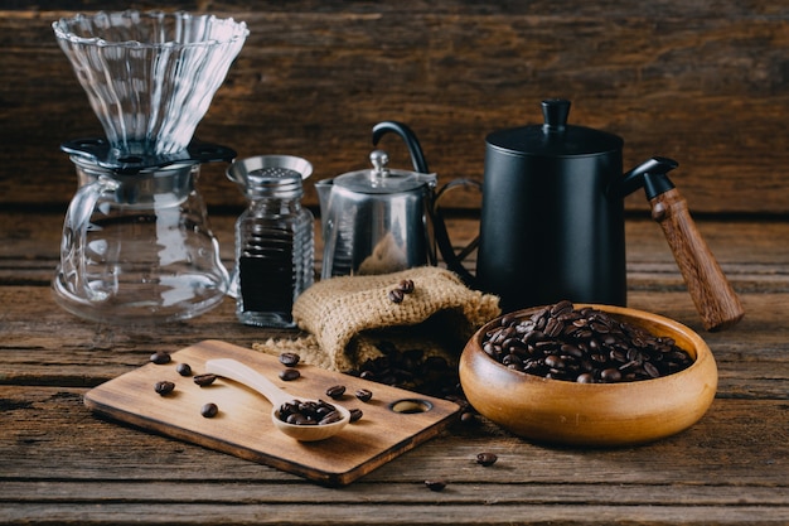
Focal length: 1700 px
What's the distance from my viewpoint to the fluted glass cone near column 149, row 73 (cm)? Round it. About 117 centimeters.
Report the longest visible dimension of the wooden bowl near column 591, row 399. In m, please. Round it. About 0.14 meters.
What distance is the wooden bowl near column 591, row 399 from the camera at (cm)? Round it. About 98 centimeters.
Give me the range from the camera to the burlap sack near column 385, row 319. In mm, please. About 1102 millimeters.
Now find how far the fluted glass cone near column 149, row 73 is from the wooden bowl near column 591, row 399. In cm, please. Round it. About 40 centimeters.
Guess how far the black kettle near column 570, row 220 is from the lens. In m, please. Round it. About 1.11 meters.
